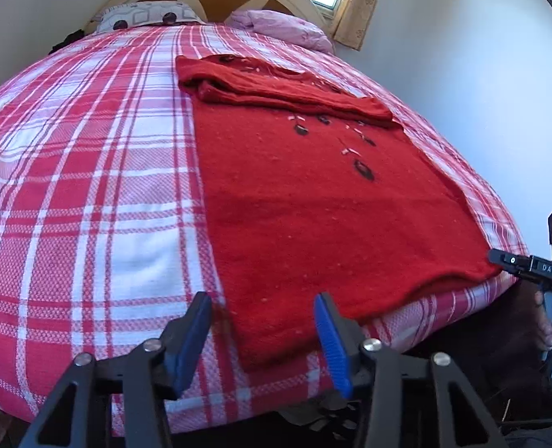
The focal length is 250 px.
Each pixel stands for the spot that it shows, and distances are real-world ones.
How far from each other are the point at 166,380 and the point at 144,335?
0.165 ft

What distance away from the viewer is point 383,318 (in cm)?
14.6

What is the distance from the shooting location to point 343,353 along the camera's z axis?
7.4 cm

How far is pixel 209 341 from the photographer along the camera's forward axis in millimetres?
107

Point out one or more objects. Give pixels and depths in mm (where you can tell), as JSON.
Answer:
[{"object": "red-and-white plaid bedspread", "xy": [68, 202], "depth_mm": 126}, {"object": "red knit sweater", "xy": [309, 211], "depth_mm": 180}, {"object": "pink pillow", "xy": [281, 28], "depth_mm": 1067}, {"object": "patterned pillow", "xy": [141, 16]}]

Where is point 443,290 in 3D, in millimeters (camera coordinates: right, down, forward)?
(148, 56, 173)

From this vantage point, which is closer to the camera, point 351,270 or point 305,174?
point 351,270

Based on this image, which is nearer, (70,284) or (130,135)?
(70,284)

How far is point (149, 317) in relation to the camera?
0.342 ft

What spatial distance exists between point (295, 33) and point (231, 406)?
1584mm

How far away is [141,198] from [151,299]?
0.07 m

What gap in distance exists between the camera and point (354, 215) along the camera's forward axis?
193mm

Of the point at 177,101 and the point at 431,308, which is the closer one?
the point at 431,308

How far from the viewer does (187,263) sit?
13.1cm

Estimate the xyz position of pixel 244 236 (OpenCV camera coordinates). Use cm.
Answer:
(-1.9, 0.8, 14.9)

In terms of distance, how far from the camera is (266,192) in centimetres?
18.1

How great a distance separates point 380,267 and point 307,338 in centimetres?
8.1

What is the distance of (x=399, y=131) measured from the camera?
1.259 ft
